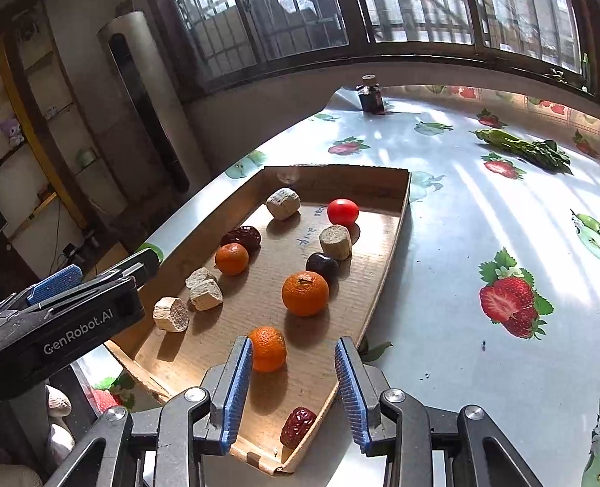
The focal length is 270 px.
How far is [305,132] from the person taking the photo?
55.2cm

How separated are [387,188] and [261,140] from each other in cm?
158.5

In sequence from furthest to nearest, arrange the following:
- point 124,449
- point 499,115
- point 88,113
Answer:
point 88,113 → point 499,115 → point 124,449

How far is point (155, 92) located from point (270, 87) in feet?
2.625

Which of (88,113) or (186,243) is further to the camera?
(88,113)

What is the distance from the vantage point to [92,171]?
1438mm

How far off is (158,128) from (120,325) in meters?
1.895

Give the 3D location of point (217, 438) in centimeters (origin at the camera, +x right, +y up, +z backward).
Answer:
(-2.2, -5.2, -5.8)

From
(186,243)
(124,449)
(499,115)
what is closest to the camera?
(124,449)

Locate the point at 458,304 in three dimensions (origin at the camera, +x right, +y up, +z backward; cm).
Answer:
(12.6, -4.5, -18.5)

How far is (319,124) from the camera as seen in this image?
1.920 ft

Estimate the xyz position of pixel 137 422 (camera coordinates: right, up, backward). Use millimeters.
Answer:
(-50, -54, -59)

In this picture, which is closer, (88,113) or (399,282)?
(399,282)

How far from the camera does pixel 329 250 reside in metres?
0.243

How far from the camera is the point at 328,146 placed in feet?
1.593

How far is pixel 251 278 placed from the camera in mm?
257

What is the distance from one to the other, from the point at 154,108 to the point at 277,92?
2.735 feet

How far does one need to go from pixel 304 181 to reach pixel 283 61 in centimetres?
149.3

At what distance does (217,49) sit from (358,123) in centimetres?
175.2

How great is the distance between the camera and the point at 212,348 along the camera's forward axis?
0.672 ft

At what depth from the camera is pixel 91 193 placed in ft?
4.821

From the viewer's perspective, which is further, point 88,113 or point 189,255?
point 88,113

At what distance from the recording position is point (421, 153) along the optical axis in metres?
0.388
